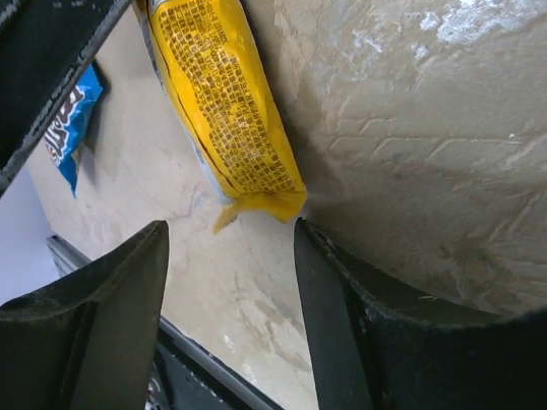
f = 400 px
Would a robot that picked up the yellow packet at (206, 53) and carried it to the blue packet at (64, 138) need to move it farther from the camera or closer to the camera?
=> farther
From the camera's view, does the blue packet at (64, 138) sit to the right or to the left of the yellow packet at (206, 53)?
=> left
